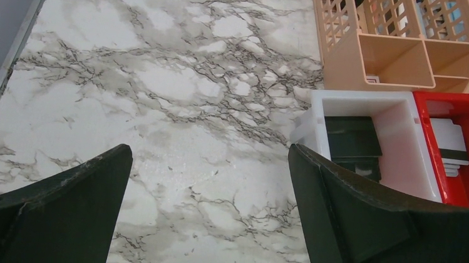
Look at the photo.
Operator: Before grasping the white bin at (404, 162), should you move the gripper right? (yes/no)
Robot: yes
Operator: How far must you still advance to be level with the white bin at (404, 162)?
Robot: 0.068 meters
